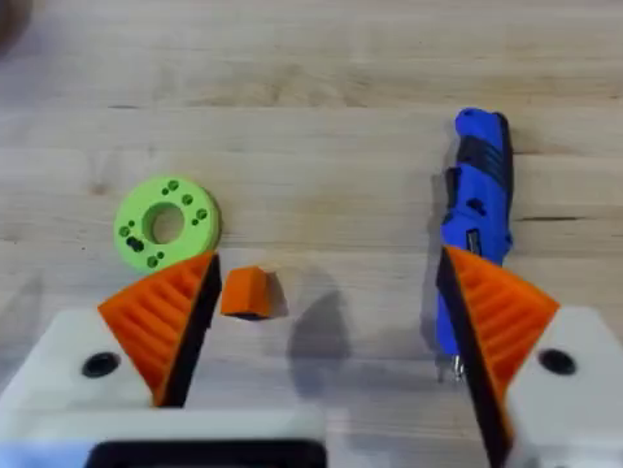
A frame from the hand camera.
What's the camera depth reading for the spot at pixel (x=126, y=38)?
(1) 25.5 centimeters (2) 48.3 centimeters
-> (2) 48.3 centimeters
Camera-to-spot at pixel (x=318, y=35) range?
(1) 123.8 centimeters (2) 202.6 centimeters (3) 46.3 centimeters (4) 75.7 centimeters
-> (3) 46.3 centimeters
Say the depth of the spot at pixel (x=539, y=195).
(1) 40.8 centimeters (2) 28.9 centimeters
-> (1) 40.8 centimeters
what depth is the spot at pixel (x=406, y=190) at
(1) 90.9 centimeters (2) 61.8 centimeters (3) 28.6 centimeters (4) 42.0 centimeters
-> (4) 42.0 centimeters
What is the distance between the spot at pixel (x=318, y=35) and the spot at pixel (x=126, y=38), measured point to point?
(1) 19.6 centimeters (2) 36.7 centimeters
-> (1) 19.6 centimeters
